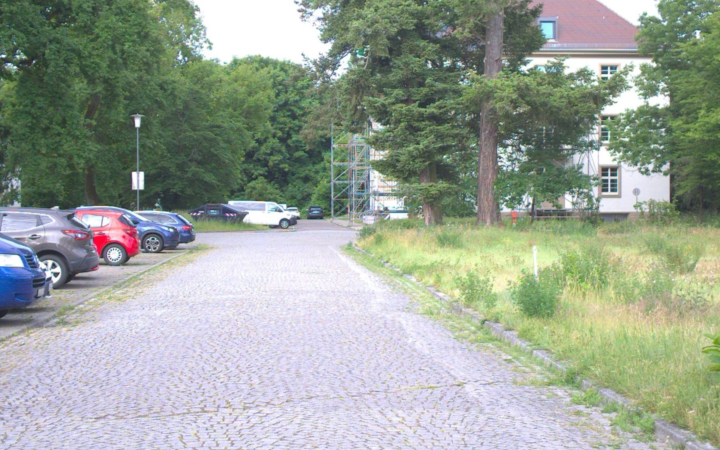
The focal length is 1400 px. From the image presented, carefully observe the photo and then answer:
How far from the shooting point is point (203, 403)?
1077 centimetres

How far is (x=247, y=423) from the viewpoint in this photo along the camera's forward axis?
1000cm

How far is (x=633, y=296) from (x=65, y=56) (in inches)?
2008

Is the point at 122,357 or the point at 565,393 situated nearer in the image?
the point at 565,393

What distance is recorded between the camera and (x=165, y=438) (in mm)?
9390

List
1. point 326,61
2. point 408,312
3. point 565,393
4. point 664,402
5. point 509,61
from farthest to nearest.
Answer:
1. point 326,61
2. point 509,61
3. point 408,312
4. point 565,393
5. point 664,402

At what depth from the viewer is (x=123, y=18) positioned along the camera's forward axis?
66.5m

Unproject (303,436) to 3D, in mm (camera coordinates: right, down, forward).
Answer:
(-378, 1399, 9334)

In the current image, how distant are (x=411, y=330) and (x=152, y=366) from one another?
4.94 m

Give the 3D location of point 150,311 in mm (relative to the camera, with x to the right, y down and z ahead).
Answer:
(-3184, 1304, 21248)

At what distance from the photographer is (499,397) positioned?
11504 mm

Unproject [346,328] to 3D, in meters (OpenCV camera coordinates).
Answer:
(-0.17, 1.29, 17.70)

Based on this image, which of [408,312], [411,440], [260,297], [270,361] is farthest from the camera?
[260,297]

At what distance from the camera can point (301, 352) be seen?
14.7m

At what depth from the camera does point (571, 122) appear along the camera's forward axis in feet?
194

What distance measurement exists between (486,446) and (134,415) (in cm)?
276

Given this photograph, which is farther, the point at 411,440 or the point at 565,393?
the point at 565,393

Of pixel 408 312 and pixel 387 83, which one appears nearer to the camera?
pixel 408 312

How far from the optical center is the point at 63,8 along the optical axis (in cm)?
7338

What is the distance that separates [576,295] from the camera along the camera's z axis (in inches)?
727

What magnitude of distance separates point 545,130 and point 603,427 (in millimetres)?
48383

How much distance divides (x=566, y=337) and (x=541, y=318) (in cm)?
192

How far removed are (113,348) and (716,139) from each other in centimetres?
5498
